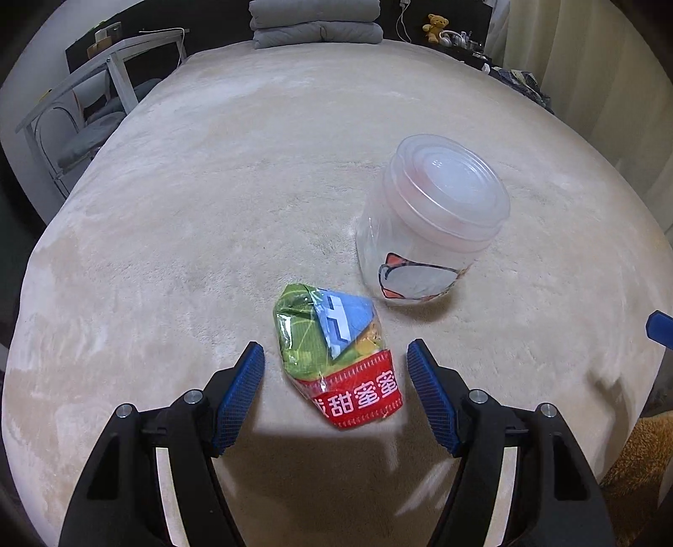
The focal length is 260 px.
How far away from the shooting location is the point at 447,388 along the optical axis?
0.081m

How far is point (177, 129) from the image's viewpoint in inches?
9.87

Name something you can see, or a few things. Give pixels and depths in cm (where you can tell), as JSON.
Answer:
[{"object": "clear plastic jar", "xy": [428, 219]}, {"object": "brown rug", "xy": [634, 471]}, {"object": "crumpled snack wrapper", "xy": [336, 358], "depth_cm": 10.5}, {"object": "beige bed cover", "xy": [210, 210], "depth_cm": 16.7}]

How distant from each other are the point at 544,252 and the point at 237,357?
0.802 ft

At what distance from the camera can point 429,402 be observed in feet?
0.287

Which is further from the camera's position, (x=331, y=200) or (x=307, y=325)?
(x=331, y=200)

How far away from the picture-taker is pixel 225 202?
0.171m

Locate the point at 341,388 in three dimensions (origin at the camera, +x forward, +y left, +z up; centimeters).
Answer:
(10.1, -0.1, -4.4)

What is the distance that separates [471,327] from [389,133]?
0.690 feet

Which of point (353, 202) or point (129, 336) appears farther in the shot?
point (353, 202)

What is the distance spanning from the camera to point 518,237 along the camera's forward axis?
0.178 metres

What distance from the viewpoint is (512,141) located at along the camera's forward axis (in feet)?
0.918

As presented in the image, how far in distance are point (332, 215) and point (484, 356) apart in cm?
13.2

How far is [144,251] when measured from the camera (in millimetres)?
147

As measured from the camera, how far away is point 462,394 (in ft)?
0.252

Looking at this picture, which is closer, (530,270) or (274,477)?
(274,477)

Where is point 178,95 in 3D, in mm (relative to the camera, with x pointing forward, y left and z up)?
(370, 345, 401)

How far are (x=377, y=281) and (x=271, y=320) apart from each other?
5.9cm
